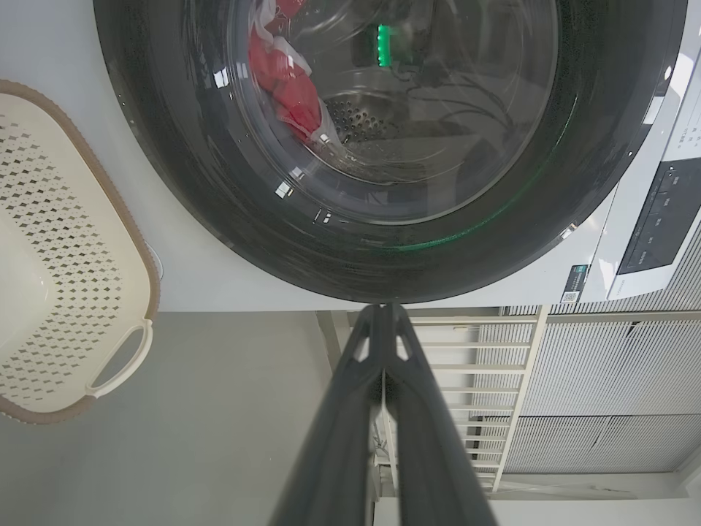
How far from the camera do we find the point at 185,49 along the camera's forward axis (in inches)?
12.05

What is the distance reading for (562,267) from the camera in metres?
0.425

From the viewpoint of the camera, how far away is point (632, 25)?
0.781 feet

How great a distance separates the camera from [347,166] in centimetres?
44.0

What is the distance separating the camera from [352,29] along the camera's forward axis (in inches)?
14.79

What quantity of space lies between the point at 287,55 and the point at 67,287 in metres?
0.393

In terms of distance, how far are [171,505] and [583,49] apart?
0.909 metres

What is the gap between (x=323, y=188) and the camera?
0.412m

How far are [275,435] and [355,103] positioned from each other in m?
1.045

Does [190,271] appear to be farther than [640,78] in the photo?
Yes

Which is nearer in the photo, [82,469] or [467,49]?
[467,49]

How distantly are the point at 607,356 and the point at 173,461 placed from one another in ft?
6.485

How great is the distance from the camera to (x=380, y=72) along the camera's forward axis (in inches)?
15.39

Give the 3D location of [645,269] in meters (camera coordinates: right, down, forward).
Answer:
(0.373, 0.009, 0.421)

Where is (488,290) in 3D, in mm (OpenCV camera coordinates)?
(180, 36, 459)

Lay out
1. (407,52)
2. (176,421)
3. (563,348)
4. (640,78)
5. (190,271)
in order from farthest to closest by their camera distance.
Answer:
(563,348)
(176,421)
(190,271)
(407,52)
(640,78)

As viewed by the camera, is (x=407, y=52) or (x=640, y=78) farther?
(x=407, y=52)

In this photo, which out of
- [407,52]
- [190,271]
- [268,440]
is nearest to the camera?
[407,52]

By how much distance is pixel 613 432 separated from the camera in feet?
7.309

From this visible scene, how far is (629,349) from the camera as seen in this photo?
5.609ft

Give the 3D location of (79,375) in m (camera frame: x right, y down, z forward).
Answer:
(-0.285, 0.118, 0.395)

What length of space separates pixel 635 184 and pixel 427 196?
0.728 ft

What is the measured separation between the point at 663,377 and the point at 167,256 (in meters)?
2.452
